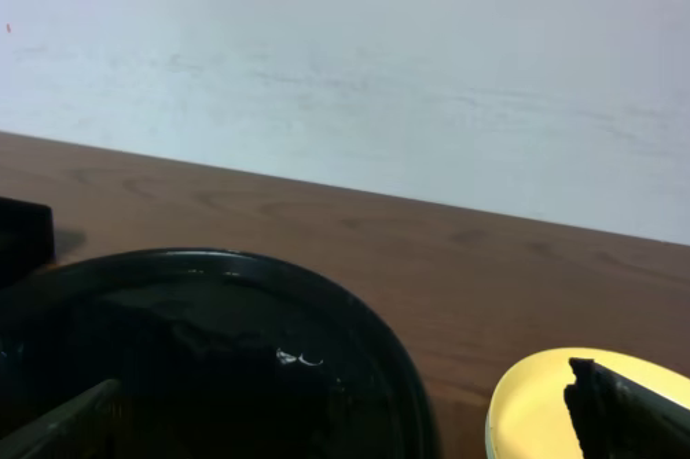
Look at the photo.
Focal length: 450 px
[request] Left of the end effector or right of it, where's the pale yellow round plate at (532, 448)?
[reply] right
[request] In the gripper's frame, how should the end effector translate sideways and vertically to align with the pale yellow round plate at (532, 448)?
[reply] right: 0.123 m / down: 0.163 m
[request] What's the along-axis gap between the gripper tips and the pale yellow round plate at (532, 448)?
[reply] 0.132 m
